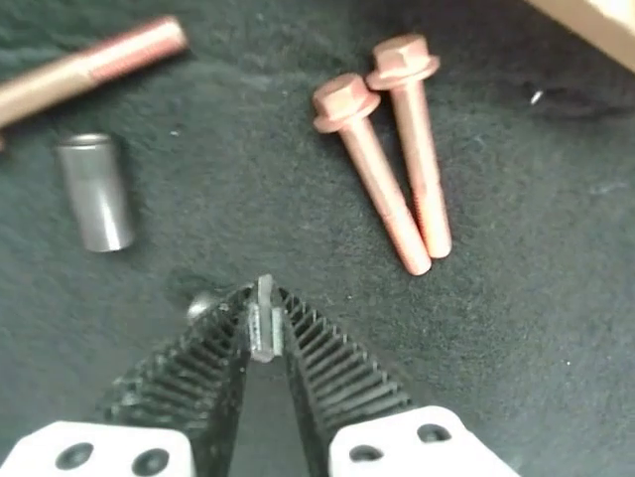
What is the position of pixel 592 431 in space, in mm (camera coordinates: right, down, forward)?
(121, 85, 191)

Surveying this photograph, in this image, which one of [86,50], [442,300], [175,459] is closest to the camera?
[175,459]

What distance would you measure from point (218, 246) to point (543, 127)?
107mm

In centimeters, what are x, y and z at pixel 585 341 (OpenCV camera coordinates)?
(10.4, 4.1, 17.0)

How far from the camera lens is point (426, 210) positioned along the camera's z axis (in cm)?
14.0

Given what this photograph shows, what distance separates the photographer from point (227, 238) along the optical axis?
148 millimetres

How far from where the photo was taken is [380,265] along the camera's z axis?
154mm

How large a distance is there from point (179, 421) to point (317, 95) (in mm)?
87

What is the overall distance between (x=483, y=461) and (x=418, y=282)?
90mm

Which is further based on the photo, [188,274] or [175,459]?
[188,274]

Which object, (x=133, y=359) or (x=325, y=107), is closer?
(x=325, y=107)

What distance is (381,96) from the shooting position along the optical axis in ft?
0.428

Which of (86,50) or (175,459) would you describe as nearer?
(175,459)

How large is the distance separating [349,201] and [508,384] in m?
0.102

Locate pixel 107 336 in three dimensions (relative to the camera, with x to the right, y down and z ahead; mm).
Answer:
(-73, 38, 164)

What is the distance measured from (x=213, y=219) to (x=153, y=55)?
0.051 meters

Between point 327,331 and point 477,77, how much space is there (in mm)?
83

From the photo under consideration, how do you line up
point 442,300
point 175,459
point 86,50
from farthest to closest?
point 442,300 > point 86,50 > point 175,459

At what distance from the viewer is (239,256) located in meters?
0.151

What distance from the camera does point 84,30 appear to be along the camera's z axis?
0.117 meters

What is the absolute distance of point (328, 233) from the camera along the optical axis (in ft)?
0.485

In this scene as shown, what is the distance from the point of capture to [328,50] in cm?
12.4

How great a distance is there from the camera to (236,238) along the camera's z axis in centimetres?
14.8
